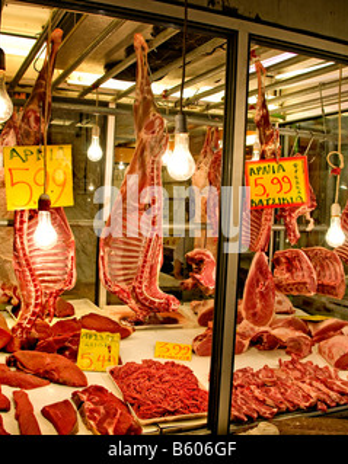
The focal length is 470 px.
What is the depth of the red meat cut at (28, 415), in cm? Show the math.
Edge pixels: (19, 389), (31, 435)
Physical span ~ 26.9 cm
Span in pixels = sqrt((31 - 19)**2 + (435 - 389)**2) = 48 px
Distance = focal length * physical span / span in pixels = 470 * 26.9 / 48 = 263.4 cm
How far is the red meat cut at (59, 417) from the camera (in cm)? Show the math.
Edge pixels: (42, 416), (77, 416)
Physical span ~ 20.3 cm
Span in pixels = 77 - 42 = 35 px
Distance = focal length * physical span / span in pixels = 470 * 20.3 / 35 = 272.6 cm
